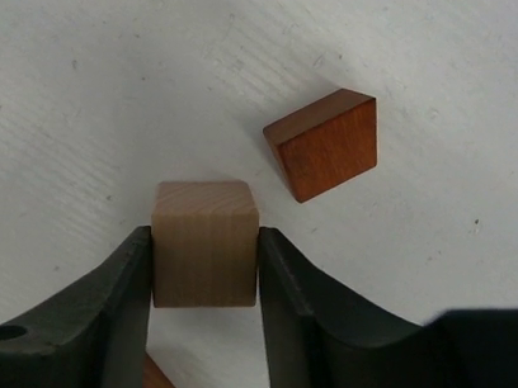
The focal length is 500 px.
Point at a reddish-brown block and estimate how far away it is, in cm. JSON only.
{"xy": [325, 142], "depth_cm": 14.1}
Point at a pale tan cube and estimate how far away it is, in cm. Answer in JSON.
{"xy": [205, 221], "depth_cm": 13.3}
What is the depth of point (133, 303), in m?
0.107
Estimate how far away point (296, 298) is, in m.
0.089
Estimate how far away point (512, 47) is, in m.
0.158
